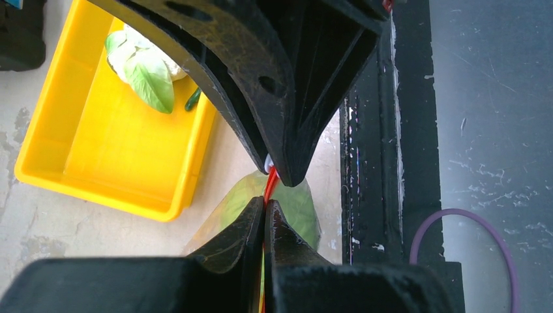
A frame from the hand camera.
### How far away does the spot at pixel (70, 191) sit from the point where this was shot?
0.360 m

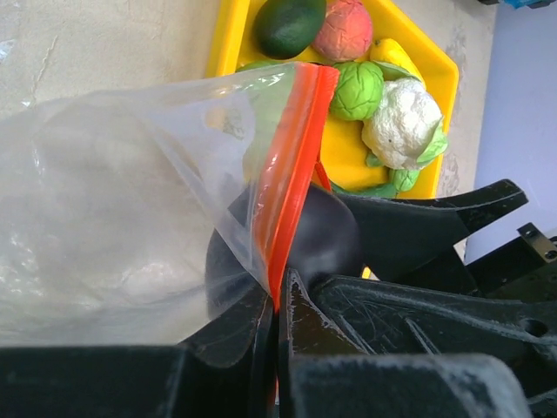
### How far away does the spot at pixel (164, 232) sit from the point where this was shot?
0.322 m

